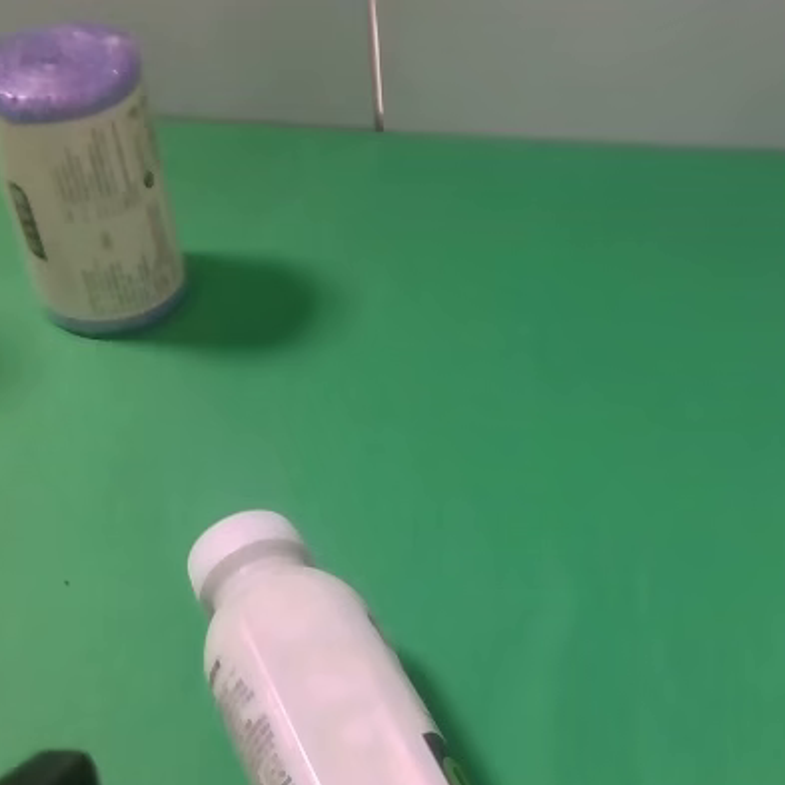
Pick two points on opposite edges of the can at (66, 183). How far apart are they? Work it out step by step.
Actual span ≈ 5.7 cm
Opposite edges: (6, 196), (158, 164)
Apparent span = √((158 − 6)² + (196 − 164)²) = 155 px
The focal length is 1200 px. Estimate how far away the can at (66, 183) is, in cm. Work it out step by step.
Distance = focal length × actual span / apparent span = 1200 × 5.7 / 155 = 44.1 cm
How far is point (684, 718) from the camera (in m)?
0.387
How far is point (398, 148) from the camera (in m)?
0.616
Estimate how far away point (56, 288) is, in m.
0.489
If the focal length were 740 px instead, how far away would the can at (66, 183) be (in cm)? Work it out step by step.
Distance = focal length × actual span / apparent span = 740 × 5.7 / 155 = 27.2 cm
